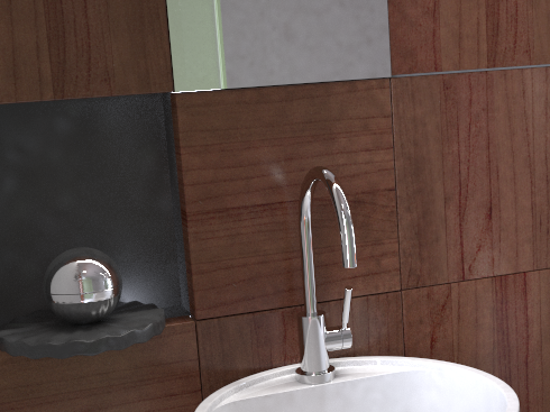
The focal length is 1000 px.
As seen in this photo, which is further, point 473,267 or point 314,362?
point 473,267

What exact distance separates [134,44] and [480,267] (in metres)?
0.62

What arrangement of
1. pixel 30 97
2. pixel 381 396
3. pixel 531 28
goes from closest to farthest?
1. pixel 30 97
2. pixel 381 396
3. pixel 531 28

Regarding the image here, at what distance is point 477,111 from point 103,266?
1.97 feet

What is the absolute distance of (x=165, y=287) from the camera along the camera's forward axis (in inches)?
59.3

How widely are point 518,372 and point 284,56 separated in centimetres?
63

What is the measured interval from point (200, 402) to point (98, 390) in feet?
0.48

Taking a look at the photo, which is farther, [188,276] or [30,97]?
[188,276]

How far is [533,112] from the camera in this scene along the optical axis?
1.52 metres

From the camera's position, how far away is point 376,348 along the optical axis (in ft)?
4.88

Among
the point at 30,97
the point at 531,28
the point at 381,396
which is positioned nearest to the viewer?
the point at 30,97

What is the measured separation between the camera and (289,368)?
1433mm

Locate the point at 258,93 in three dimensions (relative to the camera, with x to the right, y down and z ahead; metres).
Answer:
(-0.02, -0.16, 1.39)

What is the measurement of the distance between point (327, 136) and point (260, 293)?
0.24 meters

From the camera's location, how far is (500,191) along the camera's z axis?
4.98 ft

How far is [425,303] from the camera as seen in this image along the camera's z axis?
1502mm

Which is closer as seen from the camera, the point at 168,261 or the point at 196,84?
the point at 196,84

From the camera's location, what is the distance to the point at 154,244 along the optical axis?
58.7 inches

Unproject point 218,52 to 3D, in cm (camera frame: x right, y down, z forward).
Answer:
(-8, -21, 137)

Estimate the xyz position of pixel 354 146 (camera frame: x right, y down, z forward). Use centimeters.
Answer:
(11, -9, 144)

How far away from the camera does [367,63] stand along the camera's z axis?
56.2 inches

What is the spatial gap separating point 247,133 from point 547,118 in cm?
48

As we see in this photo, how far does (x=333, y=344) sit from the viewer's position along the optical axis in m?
1.40
